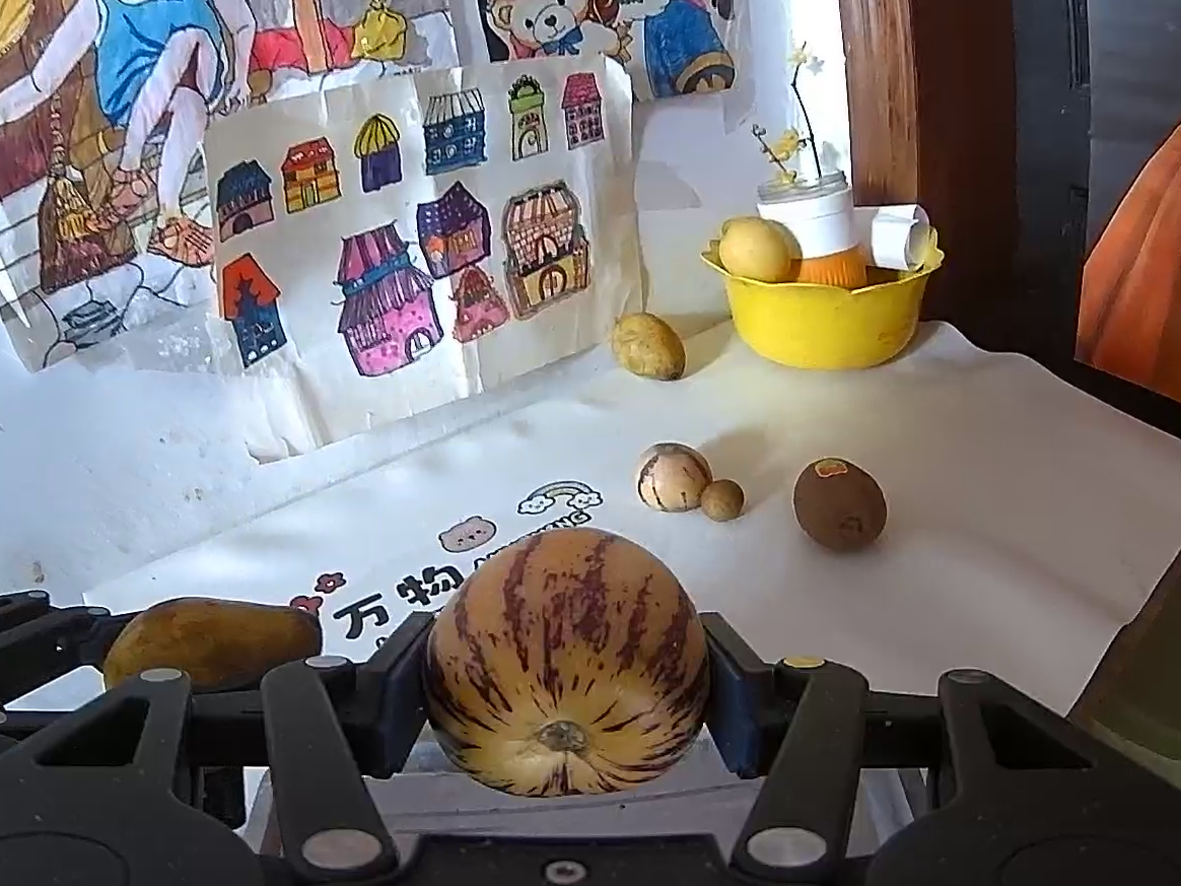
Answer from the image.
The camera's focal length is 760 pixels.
Query: the yellow purple-striped melon at (565, 662) how wide
(in cm) Leave out the unit.
Result: 4.4
Query: Give me the depth of the small brown fruit at (841, 510). (in cm) Leave out the unit.
Result: 42.7
Query: How far are the yellow purple-striped melon at (565, 662) and the yellow bowl at (819, 328) from each other, in cm? Leave out the unit.
Result: 53.8
Query: For the yellow bowl at (819, 328) and the yellow purple-striped melon at (565, 662), which is farther from the camera?
Result: yellow bowl
